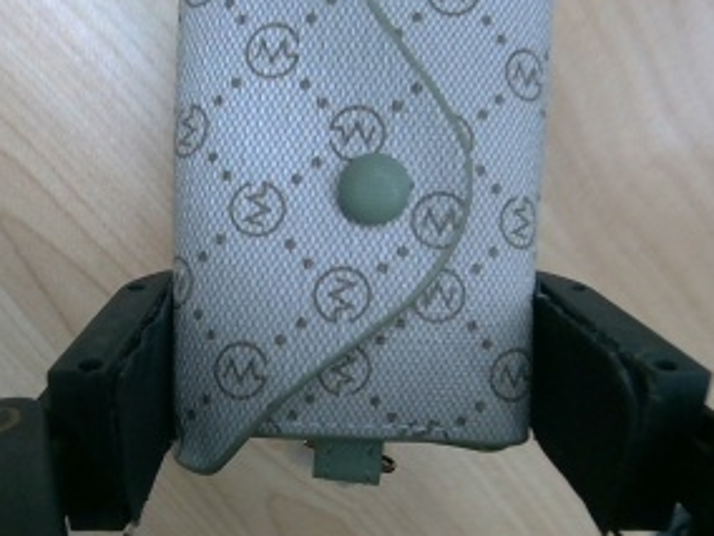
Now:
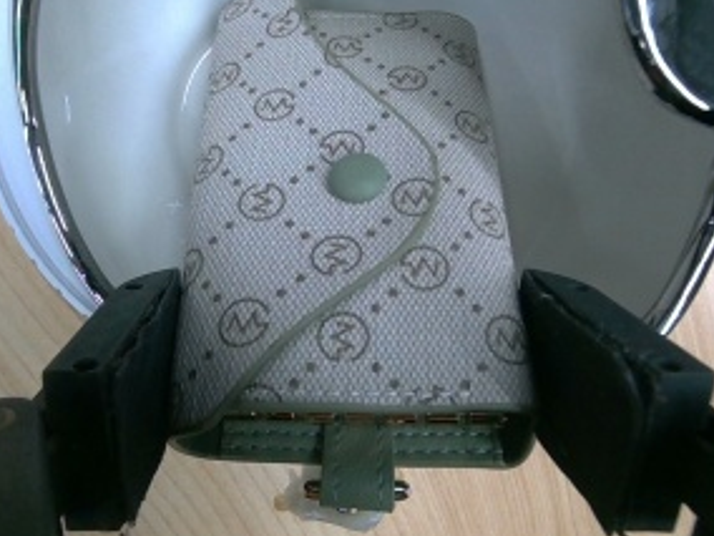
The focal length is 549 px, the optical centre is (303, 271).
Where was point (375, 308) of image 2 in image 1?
moved
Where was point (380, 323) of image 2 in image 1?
moved
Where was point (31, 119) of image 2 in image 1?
out of view
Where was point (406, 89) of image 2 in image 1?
moved
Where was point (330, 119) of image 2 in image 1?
moved
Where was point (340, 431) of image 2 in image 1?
moved
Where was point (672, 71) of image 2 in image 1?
out of view
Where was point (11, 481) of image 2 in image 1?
on the gripper
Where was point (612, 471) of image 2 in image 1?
on the gripper
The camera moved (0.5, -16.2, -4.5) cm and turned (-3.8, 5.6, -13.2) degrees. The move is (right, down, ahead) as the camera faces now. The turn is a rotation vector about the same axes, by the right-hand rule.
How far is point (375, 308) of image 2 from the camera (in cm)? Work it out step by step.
In image 1: it moved, so can't triangulate
Estimated depth: about 8.6 cm
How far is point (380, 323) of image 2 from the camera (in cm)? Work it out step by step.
In image 1: it moved, so can't triangulate
Estimated depth: about 8.5 cm
